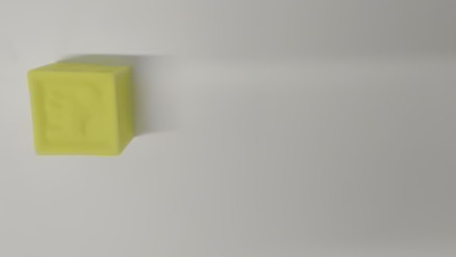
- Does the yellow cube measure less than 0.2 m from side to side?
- Yep.
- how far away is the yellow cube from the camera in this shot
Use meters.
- Roughly 0.339 m.
